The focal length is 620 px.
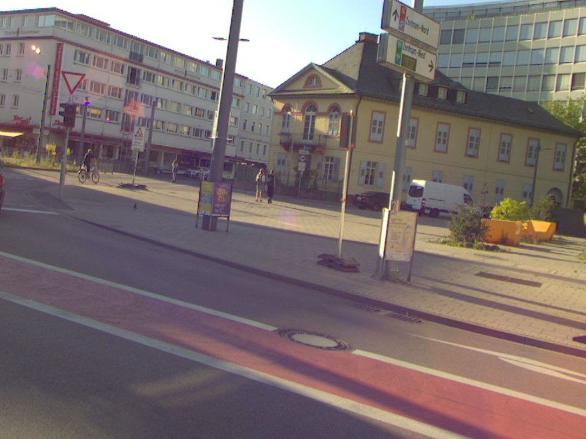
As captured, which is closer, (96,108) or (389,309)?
(389,309)

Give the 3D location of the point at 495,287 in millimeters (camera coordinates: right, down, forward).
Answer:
(3848, 1247, 13200)

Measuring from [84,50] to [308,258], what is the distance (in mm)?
60897

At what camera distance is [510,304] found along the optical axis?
11.4m

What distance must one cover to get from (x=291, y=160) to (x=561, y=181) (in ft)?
88.0

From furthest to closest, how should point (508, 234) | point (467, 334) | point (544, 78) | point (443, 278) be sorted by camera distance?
point (544, 78), point (508, 234), point (443, 278), point (467, 334)

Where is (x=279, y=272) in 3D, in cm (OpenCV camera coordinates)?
(-27, 90, 1126)

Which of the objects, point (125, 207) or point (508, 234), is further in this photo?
point (508, 234)

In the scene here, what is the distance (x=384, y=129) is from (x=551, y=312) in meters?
44.8

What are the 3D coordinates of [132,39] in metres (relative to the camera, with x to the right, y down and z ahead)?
(-19.56, -21.18, 72.93)

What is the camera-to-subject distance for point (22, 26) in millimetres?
64474

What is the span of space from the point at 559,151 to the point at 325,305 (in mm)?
61468

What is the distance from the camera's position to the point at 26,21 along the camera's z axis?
6412 centimetres

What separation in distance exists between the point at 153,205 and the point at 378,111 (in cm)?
3424

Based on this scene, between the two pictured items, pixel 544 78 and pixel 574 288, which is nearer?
pixel 574 288

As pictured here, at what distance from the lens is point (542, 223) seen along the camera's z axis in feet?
114

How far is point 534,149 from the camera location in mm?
63132

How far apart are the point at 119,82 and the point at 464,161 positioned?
3958 cm

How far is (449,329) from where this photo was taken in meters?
9.24

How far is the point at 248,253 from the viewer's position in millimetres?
12964

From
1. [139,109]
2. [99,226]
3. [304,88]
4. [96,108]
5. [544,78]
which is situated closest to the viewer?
[99,226]

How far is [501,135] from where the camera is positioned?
61315 millimetres

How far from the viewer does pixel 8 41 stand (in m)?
65.0
